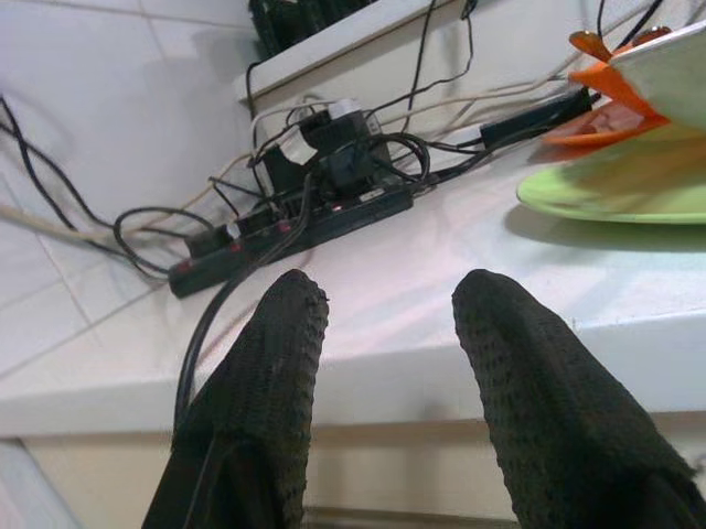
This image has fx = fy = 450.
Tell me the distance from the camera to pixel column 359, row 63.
From where the picture was taken, pixel column 359, row 63 is about 70.5 centimetres away.
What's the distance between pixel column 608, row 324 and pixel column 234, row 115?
The distance separating pixel column 608, row 324 and pixel column 234, row 115 is roughly 73.5 centimetres.
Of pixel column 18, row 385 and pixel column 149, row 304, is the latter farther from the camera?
yes
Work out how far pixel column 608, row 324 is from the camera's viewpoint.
The distance from the camera to pixel column 608, row 324 comes out to 14.7 centimetres.
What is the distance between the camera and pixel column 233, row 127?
The distance from the camera to pixel column 233, row 127 comes out to 74.7 centimetres.
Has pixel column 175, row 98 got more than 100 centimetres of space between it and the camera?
no
